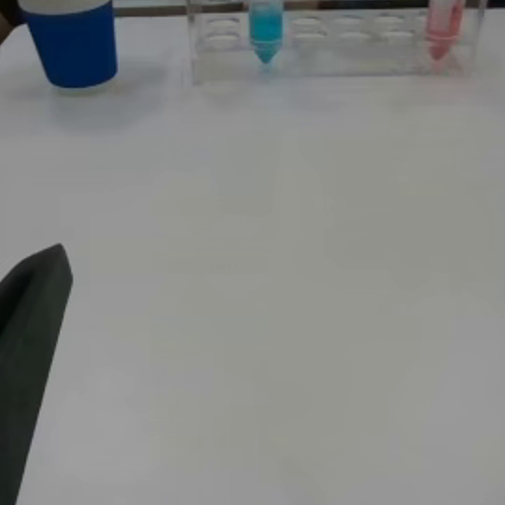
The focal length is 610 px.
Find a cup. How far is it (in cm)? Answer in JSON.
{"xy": [68, 53], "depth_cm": 46.8}
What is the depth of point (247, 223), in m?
0.368
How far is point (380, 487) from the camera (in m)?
0.242
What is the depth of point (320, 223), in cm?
36.7
